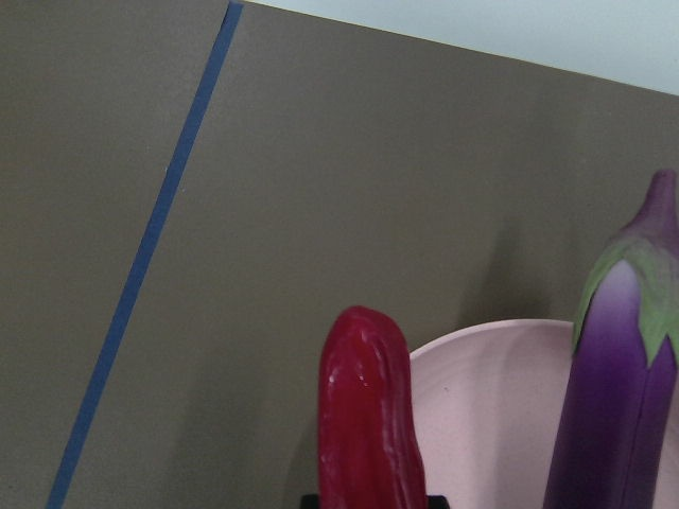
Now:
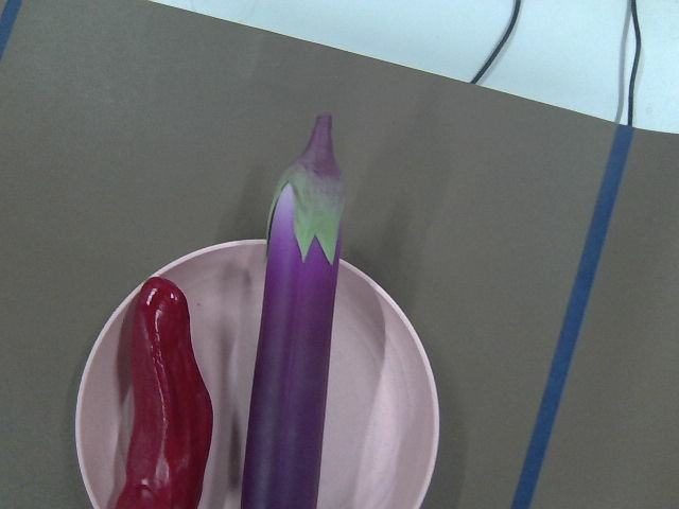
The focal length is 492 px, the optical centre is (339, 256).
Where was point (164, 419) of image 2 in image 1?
out of view
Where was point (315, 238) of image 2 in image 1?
[667, 337]
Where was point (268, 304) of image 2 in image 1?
[584, 416]
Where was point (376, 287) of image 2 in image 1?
out of view
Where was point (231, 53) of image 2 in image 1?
[474, 89]
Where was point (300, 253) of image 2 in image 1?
[645, 357]
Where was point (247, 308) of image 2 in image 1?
[505, 398]
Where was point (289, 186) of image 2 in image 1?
[624, 264]
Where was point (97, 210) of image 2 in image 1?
[316, 272]
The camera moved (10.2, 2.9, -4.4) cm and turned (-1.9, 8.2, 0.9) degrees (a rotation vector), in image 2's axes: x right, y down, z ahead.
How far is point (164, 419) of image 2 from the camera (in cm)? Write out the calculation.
Match in image 1: out of view, so can't triangulate
Estimated depth ≈ 25.3 cm
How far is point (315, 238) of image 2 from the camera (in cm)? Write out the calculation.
Match in image 1: (667, 337)
Lens distortion: small
Without the rotation = (667, 337) rotated by (1.9, -8.2, -0.9) degrees = (573, 310)
Parallax in x = 573 − 315 = 258 px
Pixels from centre = 573 − 339 = 234 px
Depth = (focal length × move right − pixels from centre × move ahead) / parallax = (492 × 10.2 − 234 × (-4.4)) / 258 = (5018.4 − (-1029.6)) / 258 = 6048 / 258 = 23.4 cm
